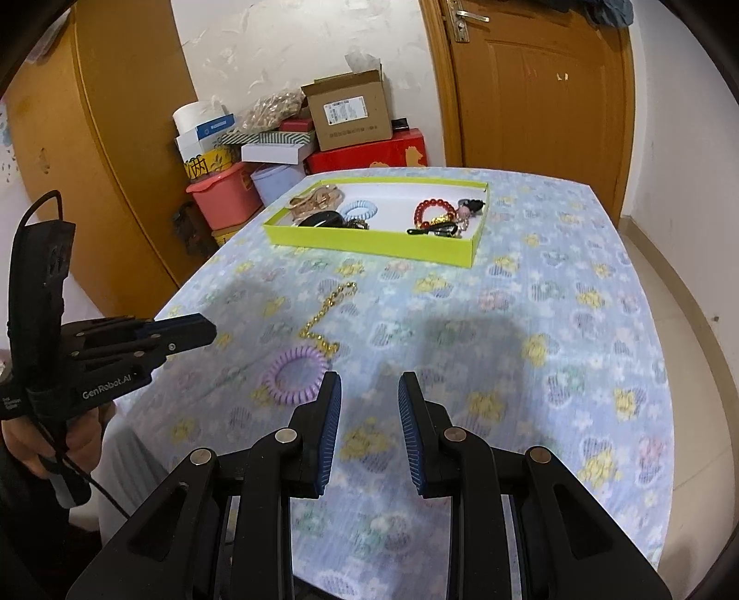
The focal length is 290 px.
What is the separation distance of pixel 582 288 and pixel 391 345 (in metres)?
0.20

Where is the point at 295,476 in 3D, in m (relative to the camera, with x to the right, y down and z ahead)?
(-0.019, 0.045, 0.065)

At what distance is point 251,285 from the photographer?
1.063 feet

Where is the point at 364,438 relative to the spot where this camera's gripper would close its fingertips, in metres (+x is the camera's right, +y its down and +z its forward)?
(-0.003, 0.048, 0.045)

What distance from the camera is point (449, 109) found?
806 mm

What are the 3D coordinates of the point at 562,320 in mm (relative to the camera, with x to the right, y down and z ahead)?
(166, 8, 201)

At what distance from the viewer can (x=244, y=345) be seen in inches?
10.11

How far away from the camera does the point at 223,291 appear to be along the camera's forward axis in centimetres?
33.0

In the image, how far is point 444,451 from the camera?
73 mm

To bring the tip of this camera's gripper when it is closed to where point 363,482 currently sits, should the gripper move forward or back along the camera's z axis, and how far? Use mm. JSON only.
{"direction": "forward", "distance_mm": 24}

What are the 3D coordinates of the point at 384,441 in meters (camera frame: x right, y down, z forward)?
(0.011, 0.085, 0.170)

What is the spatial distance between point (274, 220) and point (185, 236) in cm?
70.1

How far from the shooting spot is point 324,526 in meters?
0.13

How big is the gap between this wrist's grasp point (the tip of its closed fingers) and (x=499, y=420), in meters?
0.10

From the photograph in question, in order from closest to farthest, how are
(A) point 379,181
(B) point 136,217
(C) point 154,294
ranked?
(A) point 379,181
(B) point 136,217
(C) point 154,294

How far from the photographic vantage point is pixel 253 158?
0.78 metres

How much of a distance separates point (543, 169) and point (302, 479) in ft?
4.13

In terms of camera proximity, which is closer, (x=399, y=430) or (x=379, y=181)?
(x=399, y=430)

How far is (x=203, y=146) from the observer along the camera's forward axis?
0.74m

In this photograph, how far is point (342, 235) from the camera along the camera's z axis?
1.020ft

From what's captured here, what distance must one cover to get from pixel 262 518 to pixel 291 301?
0.25 metres

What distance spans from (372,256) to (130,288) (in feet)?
3.08

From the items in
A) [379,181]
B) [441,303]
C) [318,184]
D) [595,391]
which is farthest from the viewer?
[318,184]

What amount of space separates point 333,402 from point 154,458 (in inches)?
8.61

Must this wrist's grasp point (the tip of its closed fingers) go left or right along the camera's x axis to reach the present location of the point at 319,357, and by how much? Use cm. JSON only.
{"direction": "left", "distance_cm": 4.0}

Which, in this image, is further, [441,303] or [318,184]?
[318,184]
